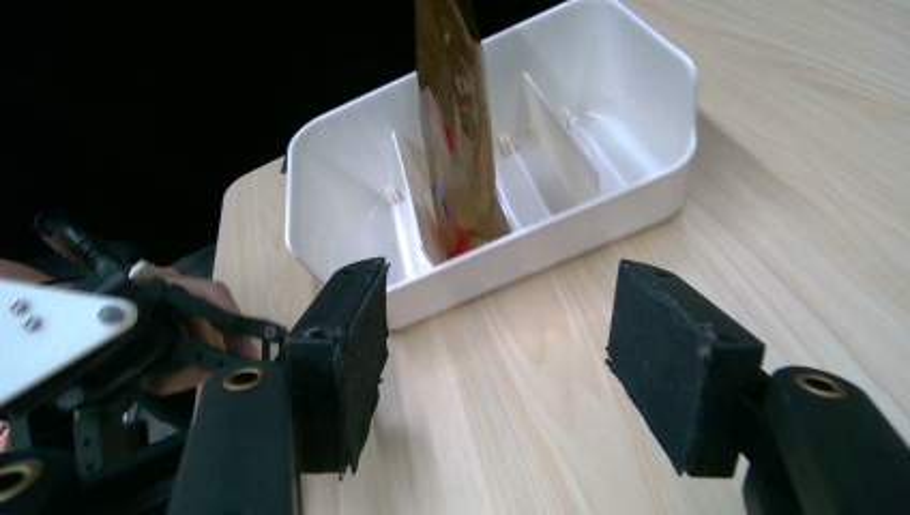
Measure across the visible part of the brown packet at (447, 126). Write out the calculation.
Real span ≈ 3.6 cm
Edges: (423, 130), (489, 120)
Apparent span = sqrt((489 - 423)^2 + (130 - 120)^2) = 67 px
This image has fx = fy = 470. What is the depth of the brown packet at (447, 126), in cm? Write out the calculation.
Depth = focal length * real span / apparent span = 470 * 3.6 / 67 = 25.3 cm
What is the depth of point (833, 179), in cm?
26.7
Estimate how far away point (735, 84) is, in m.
0.340
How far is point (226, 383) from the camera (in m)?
0.066
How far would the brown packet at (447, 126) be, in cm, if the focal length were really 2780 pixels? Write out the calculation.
Depth = focal length * real span / apparent span = 2780 * 3.6 / 67 = 149.4 cm
